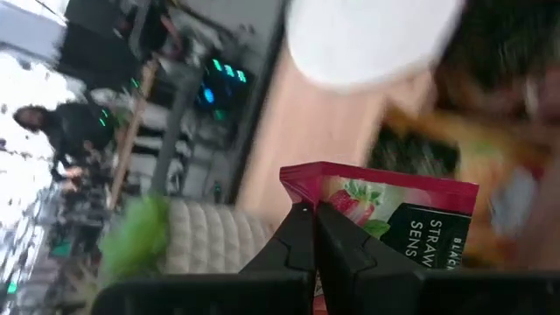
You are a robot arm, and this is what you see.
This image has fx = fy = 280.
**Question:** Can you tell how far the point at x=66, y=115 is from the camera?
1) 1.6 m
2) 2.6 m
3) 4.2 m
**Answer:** 2) 2.6 m

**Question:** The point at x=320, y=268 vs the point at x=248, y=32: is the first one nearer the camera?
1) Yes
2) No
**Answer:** 1) Yes

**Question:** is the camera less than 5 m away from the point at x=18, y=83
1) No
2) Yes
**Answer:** 2) Yes

